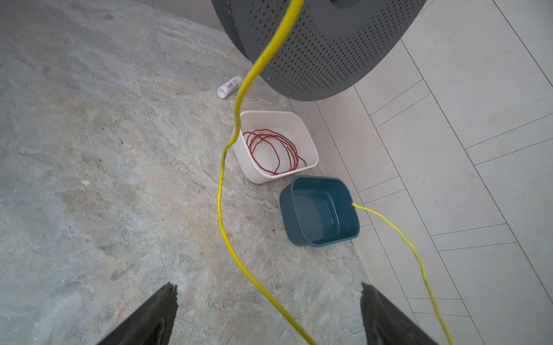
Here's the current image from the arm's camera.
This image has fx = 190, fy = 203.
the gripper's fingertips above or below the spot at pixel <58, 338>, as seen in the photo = Above
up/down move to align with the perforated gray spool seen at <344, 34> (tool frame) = Up 12.2 cm
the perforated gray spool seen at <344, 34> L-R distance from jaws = Right 7.1 cm
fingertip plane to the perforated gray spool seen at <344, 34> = 14.6 cm
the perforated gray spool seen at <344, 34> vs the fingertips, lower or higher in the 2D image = Higher
